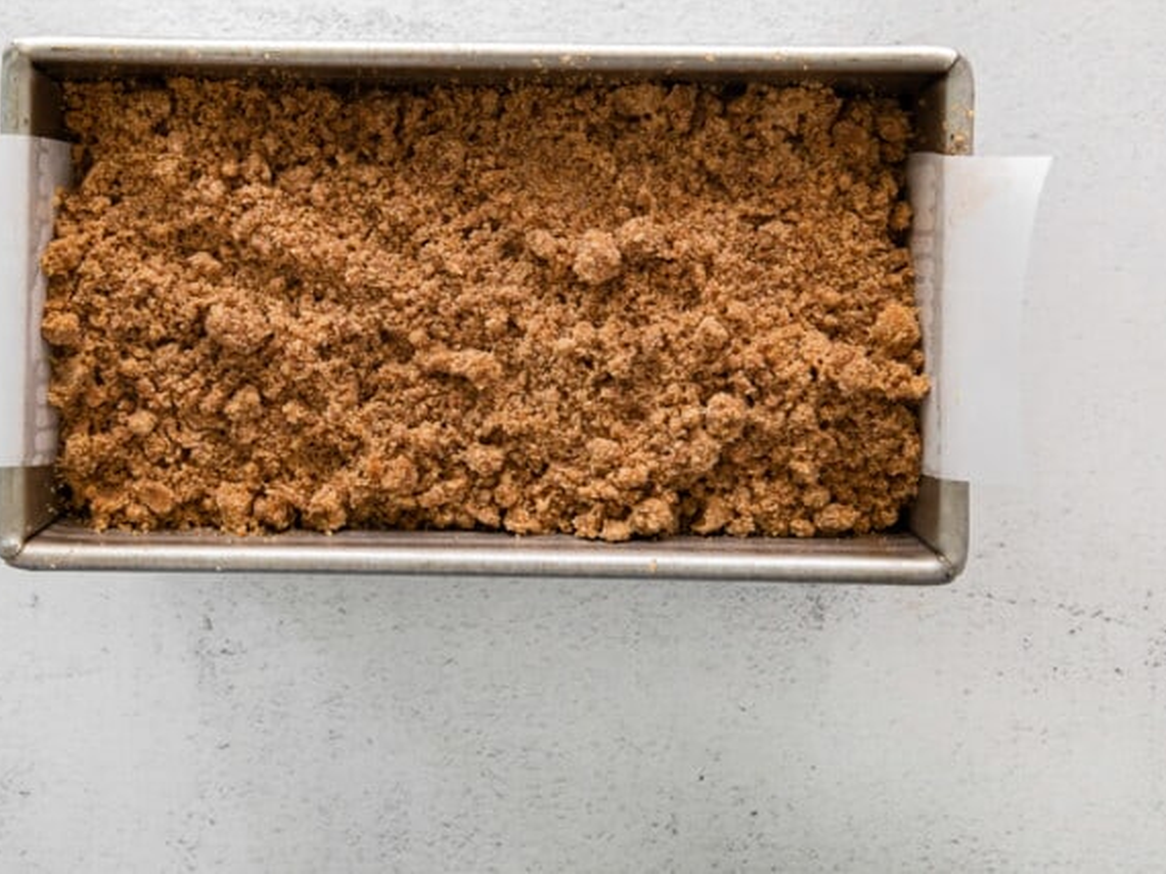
In camera coordinates, the spot at x=291, y=555 has a depth of 0.31 metres.
The distance between the camera and the metal loaf pan seen at x=494, y=555 comes out to 0.31 metres.
As the crow flies, the spot at x=678, y=175 to the spot at x=291, y=555 is 0.14 metres.
The spot at x=678, y=175 sits 0.33 metres from the camera.
The Euclidean distance from the spot at x=964, y=643 to the metal loaf pan seen at x=494, y=555 measures 0.16 metres.
From the viewpoint of this photo, the spot at x=964, y=643 is 0.37 metres away.
The spot at x=725, y=170 is at a depth of 0.33 metres.
